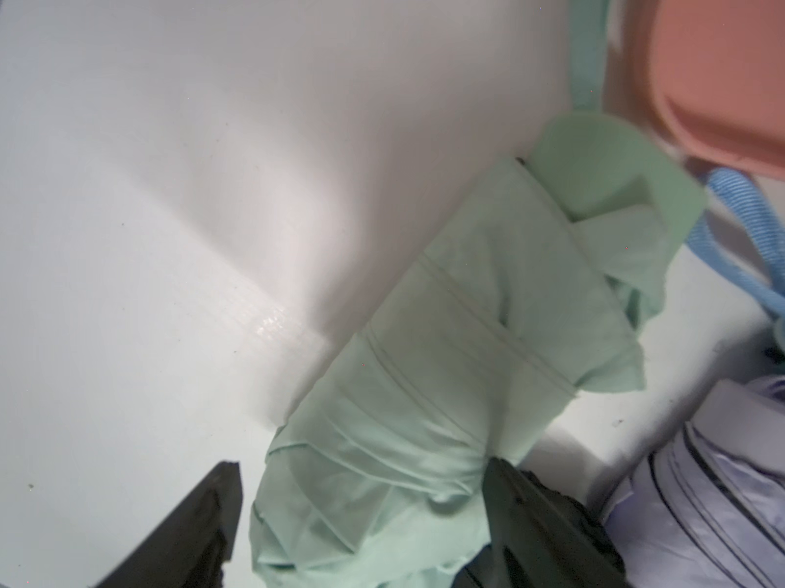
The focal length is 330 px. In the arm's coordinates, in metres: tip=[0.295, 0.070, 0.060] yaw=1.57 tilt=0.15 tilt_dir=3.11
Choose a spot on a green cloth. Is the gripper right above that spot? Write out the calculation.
Green cloth: pixel (504, 325)
Going straight down, the gripper lands at: (363, 450)
Error right in the image ≈ 0.043 m
Error up in the image ≈ 0.037 m
Image right, in the arm's axes = (cos(yaw), sin(yaw)) = (cos(1.57), sin(1.57)) = (0.001, 1.000)
Image up, in the arm's axes = (-sin(yaw), cos(yaw)) = (-1.000, 0.001)
Move = error right × image right + error up × image up = 0.043 × (0.001, 1.000) + 0.037 × (-1.000, 0.001) = (-0.037, 0.043) m
New position = tip + move = (0.295, 0.070) + (-0.037, 0.043) = (0.258, 0.113) m
Distance to move = √((-0.037)² + 0.043²) = 0.057 m
Lined up (within 0.02 m)? 0.057 ≥ 0.02, so no
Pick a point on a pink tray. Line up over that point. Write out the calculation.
Pink tray: pixel (736, 64)
Going straight down, the gripper lands at: (363, 450)
Error right in the image ≈ 0.118 m
Error up in the image ≈ 0.107 m
Image right, in the arm's axes = (cos(yaw), sin(yaw)) = (cos(1.57), sin(1.57)) = (0.001, 1.000)
Image up, in the arm's axes = (-sin(yaw), cos(yaw)) = (-1.000, 0.001)
Move = error right × image right + error up × image up = 0.118 × (0.001, 1.000) + 0.107 × (-1.000, 0.001) = (-0.107, 0.118) m
New position = tip + move = (0.295, 0.070) + (-0.107, 0.118) = (0.188, 0.188) m
Distance to move = √((-0.107)² + 0.118²) = 0.159 m
Lined up before moving (within 0.02 m)? 0.159 ≥ 0.02, so no
